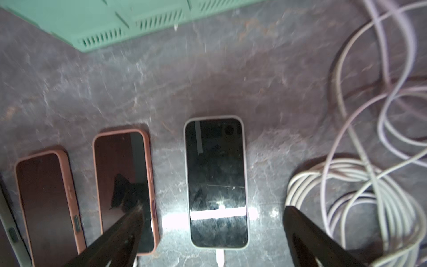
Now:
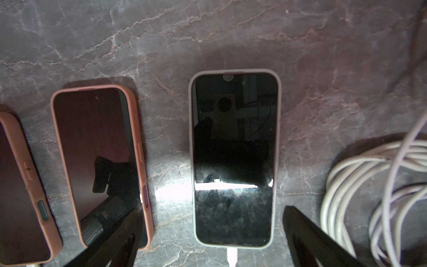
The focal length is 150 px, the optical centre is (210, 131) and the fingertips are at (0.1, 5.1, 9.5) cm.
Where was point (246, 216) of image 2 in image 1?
[228, 221]
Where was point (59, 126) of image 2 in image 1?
[96, 159]
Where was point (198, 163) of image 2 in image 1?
[191, 180]
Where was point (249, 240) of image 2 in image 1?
[232, 242]
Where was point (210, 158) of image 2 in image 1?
[199, 176]
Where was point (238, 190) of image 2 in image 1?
[220, 200]
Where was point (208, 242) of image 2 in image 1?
[201, 245]
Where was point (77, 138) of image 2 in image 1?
[107, 166]
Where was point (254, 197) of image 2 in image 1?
[232, 205]
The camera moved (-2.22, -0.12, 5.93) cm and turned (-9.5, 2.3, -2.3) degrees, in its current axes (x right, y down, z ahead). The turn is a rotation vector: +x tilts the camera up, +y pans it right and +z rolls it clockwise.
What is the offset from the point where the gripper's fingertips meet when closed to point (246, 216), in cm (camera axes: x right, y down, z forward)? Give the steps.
Same point in image 1: (228, 221)
Lens distortion: small
Without the rotation = (228, 221) rotated by (9.5, -2.3, 2.3) degrees = (218, 190)
Parallax in x = 218 - 246 = -28 px
Pixels from centre = 218 - 210 = 8 px
Depth = (focal length * move right - pixels from centre * move ahead) / parallax = (150 * (-2.22) - 8 * 5.93) / (-28) = (-333 - 47.44) / (-28) = -380.44 / (-28) = 13.6 cm
Right of the camera ≈ 3.3 cm
Down from the camera ≈ 7.2 cm
Offset = (right, down, depth) - fingertips = (3.3, 7.2, 13.6) - (0.1, 5.1, 9.5) = (3.2, 2.1, 4.1) cm
Between the fingers? no
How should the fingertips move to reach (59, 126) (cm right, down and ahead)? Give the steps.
Same point in image 1: (96, 159)
Lens distortion: small
Without the rotation = (96, 159) rotated by (9.5, -2.3, 2.3) degrees = (87, 130)
Parallax in x = 87 - 59 = 28 px
Pixels from centre = 87 - 210 = -123 px
Depth = (focal length * move right - pixels from centre * move ahead) / parallax = (150 * (-2.22) - (-123) * 5.93) / 28 = (-333 - (-729.39)) / 28 = 396.39 / 28 = 14.2 cm
Right of the camera = (x - centre x) * depth / focal length = (59 - 210) * 14.2 / 150 = -14.3 cm
Down from the camera = (y - centre y) * depth / focal length = (126 - 131) * 14.2 / 150 = -0.5 cm
Offset = (right, down, depth) - fingertips = (-14.3, -0.5, 14.2) - (0.1, 5.1, 9.5) = (-14.4, -5.6, 4.7) cm
Between the fingers? no
